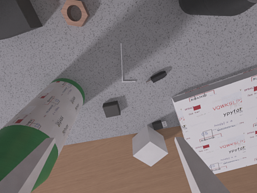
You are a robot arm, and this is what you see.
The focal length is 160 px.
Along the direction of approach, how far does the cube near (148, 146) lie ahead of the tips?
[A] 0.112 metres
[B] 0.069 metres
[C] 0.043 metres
A
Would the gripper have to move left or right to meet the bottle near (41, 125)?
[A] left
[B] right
A
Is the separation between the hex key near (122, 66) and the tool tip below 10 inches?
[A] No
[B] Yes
B
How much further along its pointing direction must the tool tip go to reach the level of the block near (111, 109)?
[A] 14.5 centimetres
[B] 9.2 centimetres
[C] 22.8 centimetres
A
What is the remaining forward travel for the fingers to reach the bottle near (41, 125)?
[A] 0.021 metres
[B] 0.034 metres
B
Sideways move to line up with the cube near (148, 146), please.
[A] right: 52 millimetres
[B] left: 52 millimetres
A
